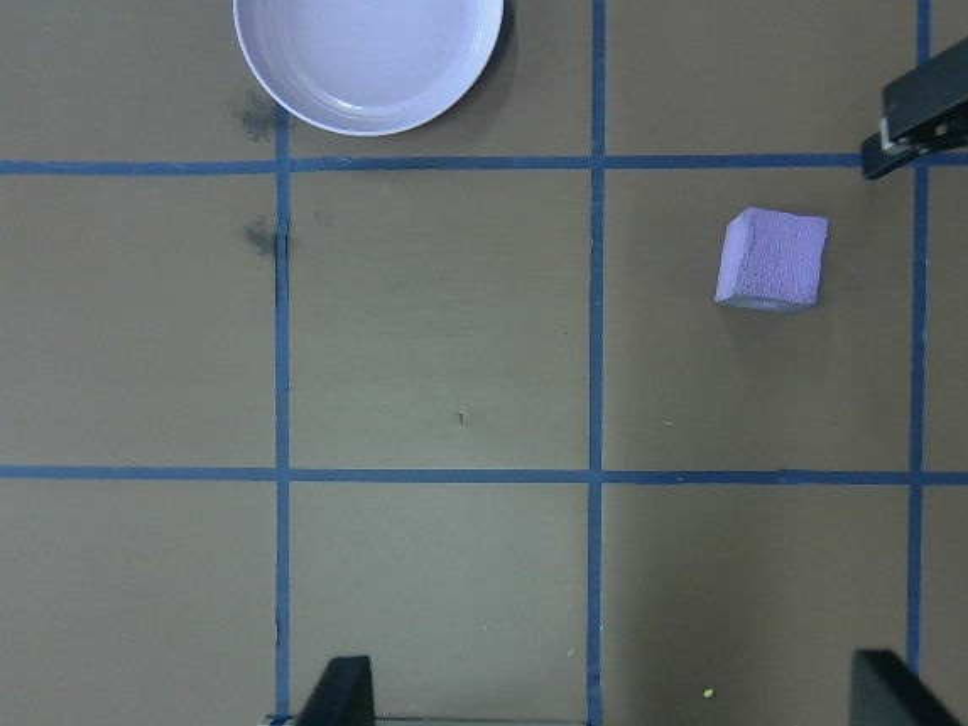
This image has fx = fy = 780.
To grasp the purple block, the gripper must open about 6.8 centimeters.
